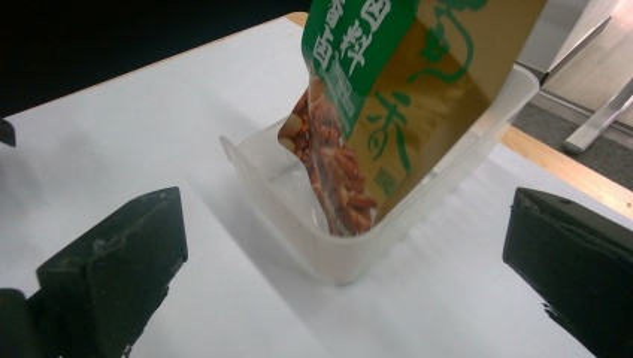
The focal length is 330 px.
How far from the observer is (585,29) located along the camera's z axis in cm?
148.7

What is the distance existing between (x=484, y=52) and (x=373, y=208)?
0.347ft

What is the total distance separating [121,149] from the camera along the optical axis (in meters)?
0.340

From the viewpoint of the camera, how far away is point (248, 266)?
25.8 cm

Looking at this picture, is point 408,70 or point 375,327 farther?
point 375,327

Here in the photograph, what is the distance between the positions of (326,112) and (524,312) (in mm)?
204

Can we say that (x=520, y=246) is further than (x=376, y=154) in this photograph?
No

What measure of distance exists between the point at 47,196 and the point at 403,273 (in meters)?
0.332

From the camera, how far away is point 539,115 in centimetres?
136.7

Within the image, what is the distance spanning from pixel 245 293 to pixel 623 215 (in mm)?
344

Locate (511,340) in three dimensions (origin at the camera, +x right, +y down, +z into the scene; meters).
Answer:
(0.135, 0.112, 0.223)

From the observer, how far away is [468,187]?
30.5 cm

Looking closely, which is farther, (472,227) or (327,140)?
(472,227)

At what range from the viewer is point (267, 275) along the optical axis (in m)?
0.252

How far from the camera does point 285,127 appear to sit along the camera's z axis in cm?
29.3

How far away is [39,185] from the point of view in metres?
0.313

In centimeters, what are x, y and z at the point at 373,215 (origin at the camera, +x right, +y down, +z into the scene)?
(3.5, 2.2, 19.6)
